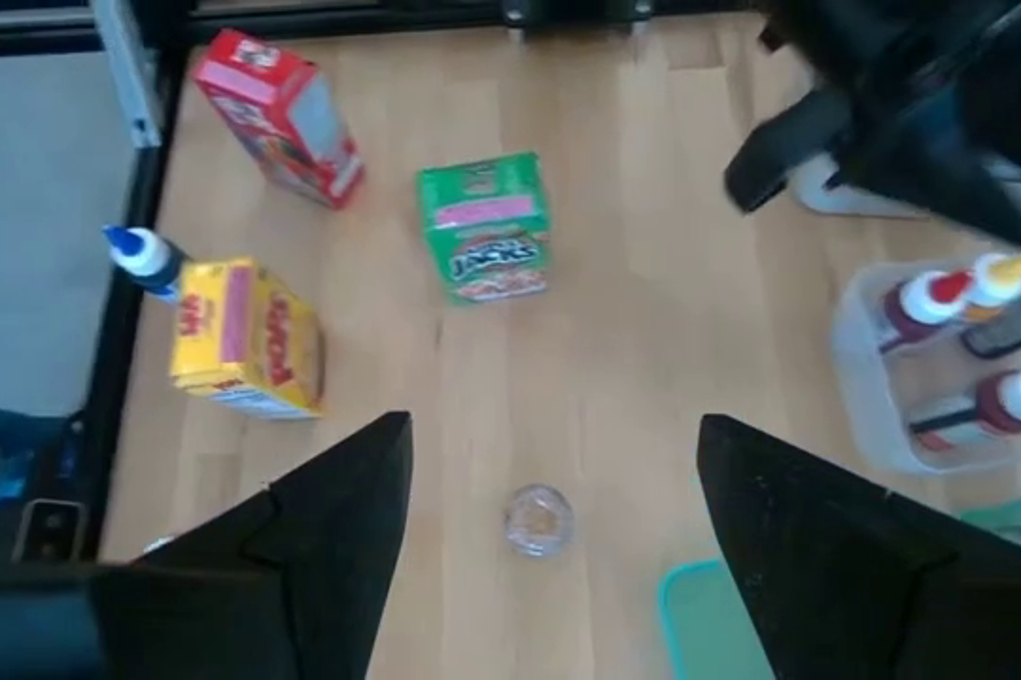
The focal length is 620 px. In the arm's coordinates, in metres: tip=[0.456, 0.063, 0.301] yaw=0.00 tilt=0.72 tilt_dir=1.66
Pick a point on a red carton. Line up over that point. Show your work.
Red carton: pixel (265, 87)
Going straight down, the gripper lands at: (558, 526)
Offset right in the image ≈ -0.173 m
Offset up in the image ≈ 0.256 m
Image right, in the arm's axes = (cos(yaw), sin(yaw)) = (cos(0.00), sin(0.00)) = (1.000, 0.000)
Image up, in the arm's axes = (-sin(yaw), cos(yaw)) = (0.000, 1.000)
Move = offset right × image right + offset up × image up = -0.173 × (1.000, 0.000) + 0.256 × (0.000, 1.000) = (-0.173, 0.256) m
Target = tip + move = (0.456, 0.063) + (-0.173, 0.256) = (0.283, 0.319) m
Length of the move = √((-0.173)² + 0.256²) = 0.309 m
Lined up already (within 0.02 m)? 0.309 ≥ 0.02, so no
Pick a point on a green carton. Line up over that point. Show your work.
Green carton: pixel (483, 204)
Going straight down, the gripper lands at: (558, 526)
Offset right in the image ≈ -0.037 m
Offset up in the image ≈ 0.167 m
Image right, in the arm's axes = (cos(yaw), sin(yaw)) = (cos(0.00), sin(0.00)) = (1.000, 0.000)
Image up, in the arm's axes = (-sin(yaw), cos(yaw)) = (0.000, 1.000)
Move = offset right × image right + offset up × image up = -0.037 × (1.000, 0.000) + 0.167 × (0.000, 1.000) = (-0.037, 0.167) m
Target = tip + move = (0.456, 0.063) + (-0.037, 0.167) = (0.419, 0.230) m
Length of the move = √((-0.037)² + 0.167²) = 0.171 m
Lined up already (within 0.02 m)? 0.171 ≥ 0.02, so no
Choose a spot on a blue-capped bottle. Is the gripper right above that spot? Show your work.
Blue-capped bottle: pixel (148, 255)
Going straight down, the gripper lands at: (558, 526)
Offset right in the image ≈ -0.249 m
Offset up in the image ≈ 0.159 m
Image right, in the arm's axes = (cos(yaw), sin(yaw)) = (cos(0.00), sin(0.00)) = (1.000, 0.000)
Image up, in the arm's axes = (-sin(yaw), cos(yaw)) = (0.000, 1.000)
Move = offset right × image right + offset up × image up = -0.249 × (1.000, 0.000) + 0.159 × (0.000, 1.000) = (-0.249, 0.159) m
Target = tip + move = (0.456, 0.063) + (-0.249, 0.159) = (0.207, 0.222) m
Length of the move = √((-0.249)² + 0.159²) = 0.295 m
Lined up (within 0.02 m)? 0.295 ≥ 0.02, so no
